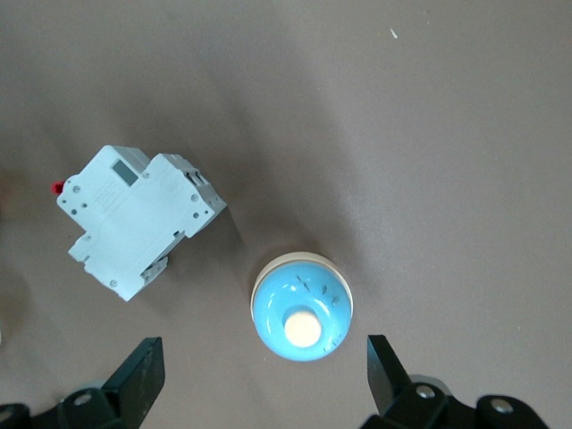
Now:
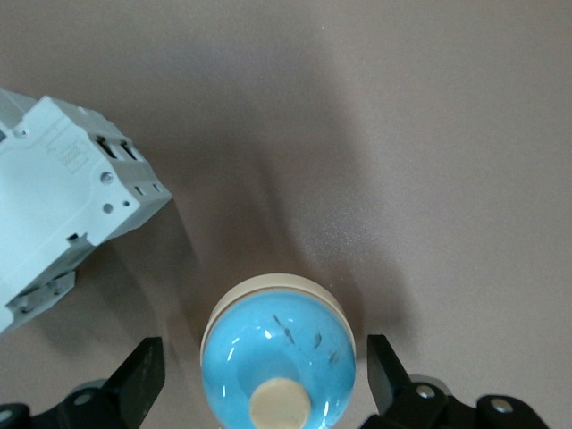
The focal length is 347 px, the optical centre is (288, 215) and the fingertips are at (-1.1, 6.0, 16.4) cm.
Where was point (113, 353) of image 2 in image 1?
[194, 308]
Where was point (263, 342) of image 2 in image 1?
[290, 292]
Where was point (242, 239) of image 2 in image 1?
[273, 230]
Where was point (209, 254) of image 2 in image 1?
[252, 241]
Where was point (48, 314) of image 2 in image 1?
[153, 283]
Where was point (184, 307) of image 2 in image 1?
[237, 277]
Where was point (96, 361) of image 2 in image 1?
[184, 313]
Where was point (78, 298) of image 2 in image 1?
[170, 273]
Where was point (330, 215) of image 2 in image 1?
[329, 208]
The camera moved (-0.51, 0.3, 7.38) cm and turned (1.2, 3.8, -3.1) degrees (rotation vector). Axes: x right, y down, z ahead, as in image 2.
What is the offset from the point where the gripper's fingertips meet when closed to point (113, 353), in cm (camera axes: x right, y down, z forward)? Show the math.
Match in image 1: (194, 308)
Lens distortion: small
Without the rotation = (194, 308) rotated by (-1.2, -3.8, 3.1) degrees = (163, 312)
Parallax in x = 163 - 113 = 50 px
Pixels from centre = 163 - 288 = -125 px
Depth = (focal length * move right - pixels from centre * move ahead) / parallax = (347 * (-0.51) - (-125) * 7.38) / 50 = (-176.97 - (-922.5)) / 50 = 745.53 / 50 = 14.9 cm
Right of the camera = (x - centre x) * depth / focal length = (113 - 288) * 14.9 / 347 = -7.5 cm
Down from the camera = (y - centre y) * depth / focal length = (353 - 215) * 14.9 / 347 = 5.9 cm
Offset = (right, down, depth) - fingertips = (-7.5, 5.9, 14.9) - (-1.1, 6.0, 16.4) = (-6.4, -0.1, -1.5) cm
Is that point where the fingertips would close? no
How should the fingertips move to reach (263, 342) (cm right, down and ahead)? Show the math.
Match in image 1: (290, 292)
Lens distortion: small
Without the rotation = (290, 292) rotated by (-1.2, -3.8, 3.1) degrees = (263, 299)
Parallax in y = 299 - 342 = -43 px
Pixels from centre = 299 - 215 = 84 px
Depth = (focal length * move down - pixels from centre * move ahead) / parallax = (347 * 0.3 - 84 * 7.38) / (-43) = (104.1 - 619.92) / (-43) = -515.82 / (-43) = 12.0 cm
Right of the camera = (x - centre x) * depth / focal length = (263 - 288) * 12.0 / 347 = -0.9 cm
Down from the camera = (y - centre y) * depth / focal length = (342 - 215) * 12.0 / 347 = 4.4 cm
Offset = (right, down, depth) - fingertips = (-0.9, 4.4, 12.0) - (-1.1, 6.0, 16.4) = (0.2, -1.6, -4.4) cm
Is that point where the fingertips would close? no
